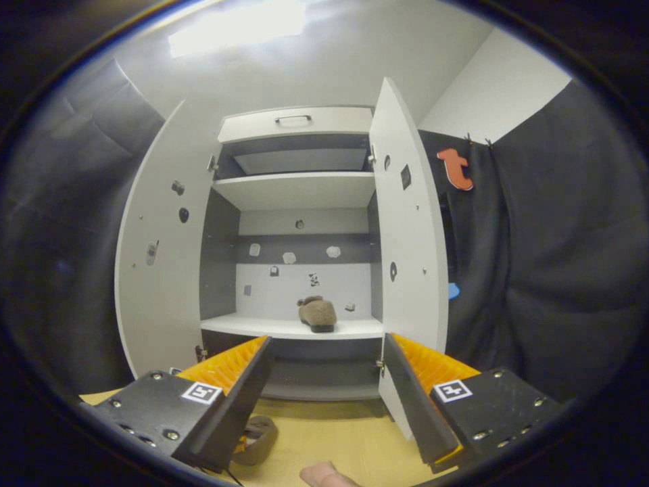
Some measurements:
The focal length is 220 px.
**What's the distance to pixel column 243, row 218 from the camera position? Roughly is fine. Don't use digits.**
Eighty centimetres.

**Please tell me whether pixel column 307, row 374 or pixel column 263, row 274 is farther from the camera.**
Pixel column 263, row 274.

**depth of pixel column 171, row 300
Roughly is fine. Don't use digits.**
Thirty-five centimetres.

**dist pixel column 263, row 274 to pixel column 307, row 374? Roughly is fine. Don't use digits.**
Forty-two centimetres.

